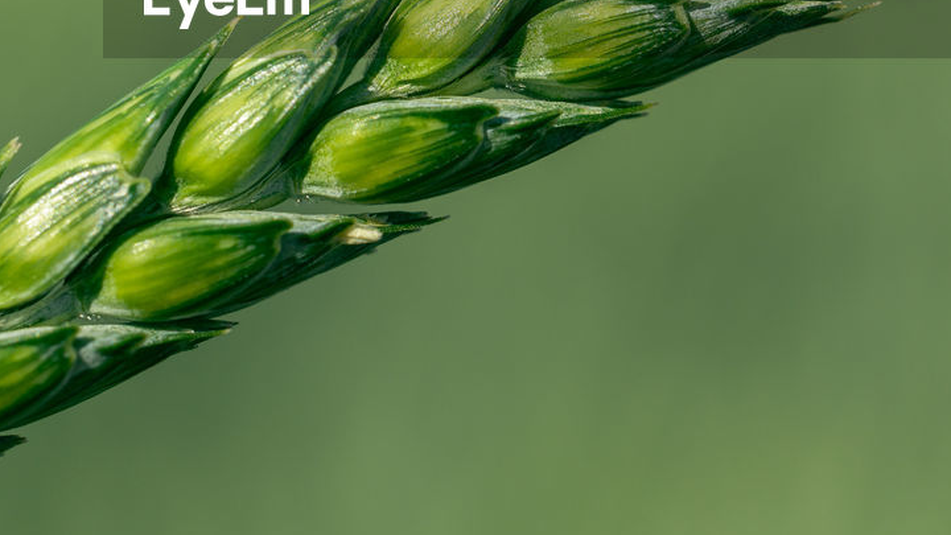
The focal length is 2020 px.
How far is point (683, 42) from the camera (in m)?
0.071
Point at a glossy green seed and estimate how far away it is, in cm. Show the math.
Location: (439, 144)
Opposite edges: (300, 172), (641, 111)
Size in the image = √((641 − 300)² + (172 − 111)²) = 346 px
True size ≈ 1.2 cm
Distance = focal length × true size / size in the image = 2020 × 1.2 / 346 = 7.0 cm
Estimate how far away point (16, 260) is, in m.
0.069
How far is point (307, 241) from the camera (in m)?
0.068
